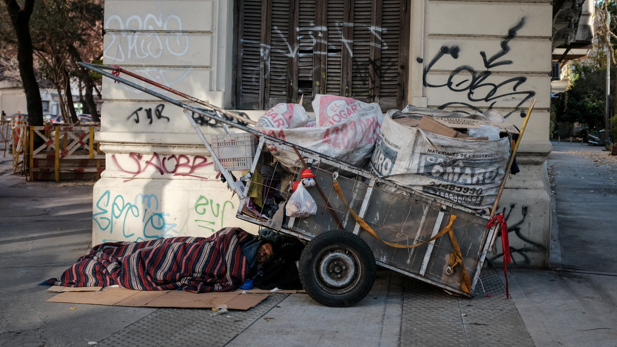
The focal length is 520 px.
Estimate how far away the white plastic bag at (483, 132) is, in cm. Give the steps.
Edges: (467, 128), (499, 135)
Actual span ≈ 27.2 cm
Span in pixels = √((499 - 467)² + (135 - 128)²) = 33 px
Distance from the camera = focal length × actual span / span in pixels = 520 × 27.2 / 33 = 428.6 cm
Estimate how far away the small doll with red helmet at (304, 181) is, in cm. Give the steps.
Edges: (292, 183), (315, 176)
Actual span ≈ 19.6 cm
Span in pixels = √((315 - 292)² + (183 - 176)²) = 24 px
Distance from the camera = focal length × actual span / span in pixels = 520 × 19.6 / 24 = 424.7 cm
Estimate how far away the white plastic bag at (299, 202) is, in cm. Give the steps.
Edges: (300, 182), (300, 217)
Actual span ≈ 28.8 cm
Span in pixels = 217 - 182 = 35 px
Distance from the camera = focal length × actual span / span in pixels = 520 × 28.8 / 35 = 427.9 cm
